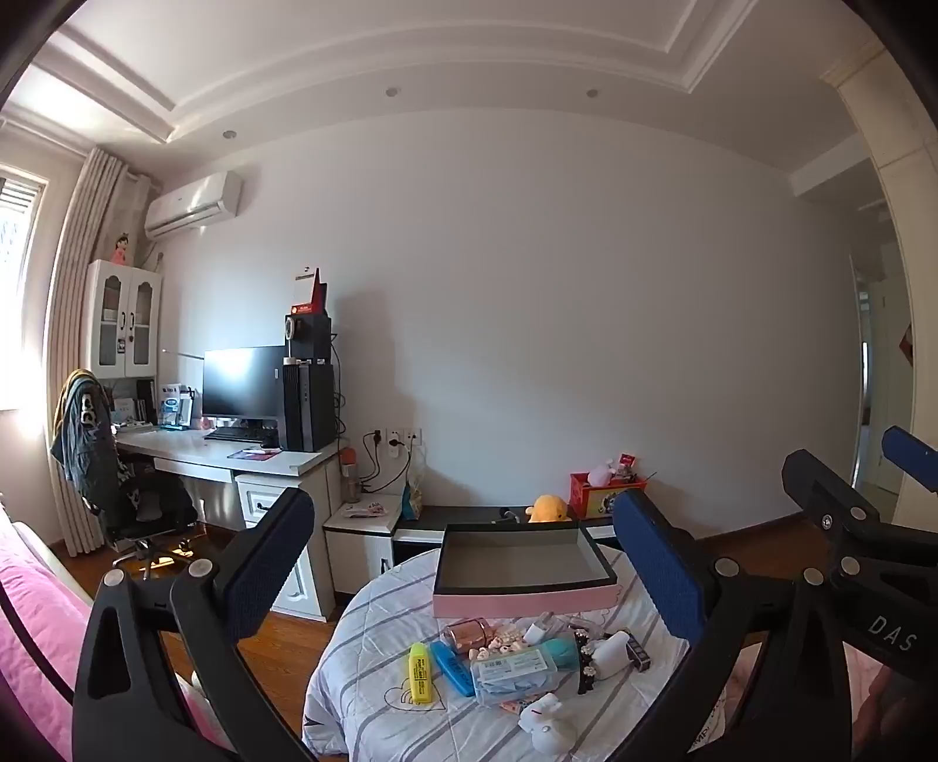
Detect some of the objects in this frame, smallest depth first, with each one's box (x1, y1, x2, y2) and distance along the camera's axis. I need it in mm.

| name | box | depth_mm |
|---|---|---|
| clear plastic box | [471, 647, 560, 706] | 283 |
| black floral hair clip | [573, 628, 597, 695] | 296 |
| yellow highlighter | [409, 643, 433, 704] | 342 |
| pink cardboard box | [433, 522, 621, 618] | 592 |
| black computer tower | [283, 360, 337, 452] | 1391 |
| yellow plush toy | [526, 495, 571, 523] | 1414 |
| red box | [569, 472, 648, 519] | 1478 |
| black computer monitor | [202, 345, 285, 419] | 1577 |

